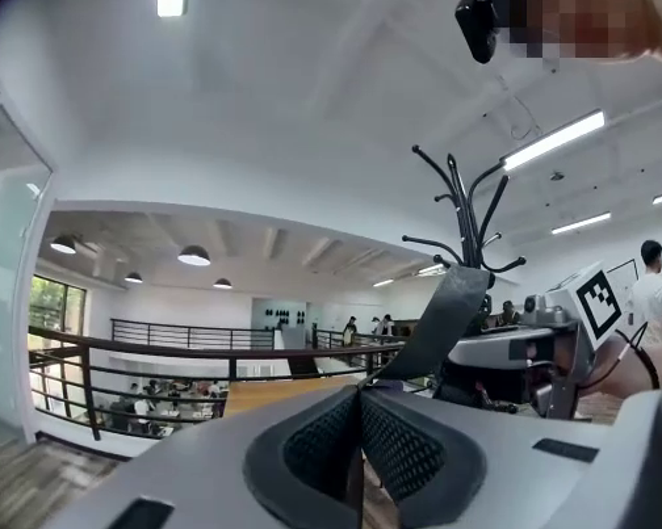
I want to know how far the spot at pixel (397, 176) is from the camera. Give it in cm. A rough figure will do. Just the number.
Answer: 262
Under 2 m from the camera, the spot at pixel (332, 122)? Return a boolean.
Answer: False
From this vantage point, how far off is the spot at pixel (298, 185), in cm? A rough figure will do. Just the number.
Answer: 198
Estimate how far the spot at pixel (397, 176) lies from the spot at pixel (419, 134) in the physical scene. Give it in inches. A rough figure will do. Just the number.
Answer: 26
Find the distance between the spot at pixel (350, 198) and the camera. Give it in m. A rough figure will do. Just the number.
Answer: 2.18
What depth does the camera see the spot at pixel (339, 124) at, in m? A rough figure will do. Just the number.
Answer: 2.38
